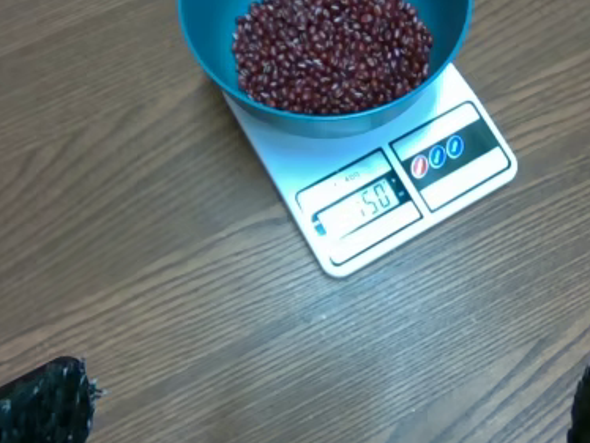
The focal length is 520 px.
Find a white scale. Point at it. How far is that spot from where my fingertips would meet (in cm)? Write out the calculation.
Where the fingertips would meet: at (336, 387), depth: about 9.5 cm
White scale: at (376, 183), depth: about 34.3 cm
Ahead = object depth - fingertip depth = 34.3 - 9.5 = 24.8 cm
Right of the fingertips: about 2.4 cm
Down from the fingertips: about -4.9 cm
Straight-line distance = sqrt(ahead^2 + right^2 + down^2) = sqrt(24.8^2 + 2.4^2 + (-4.9)^2) = 25.4 cm
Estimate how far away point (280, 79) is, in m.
0.327
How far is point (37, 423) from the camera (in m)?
0.080
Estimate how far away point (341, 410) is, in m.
0.318
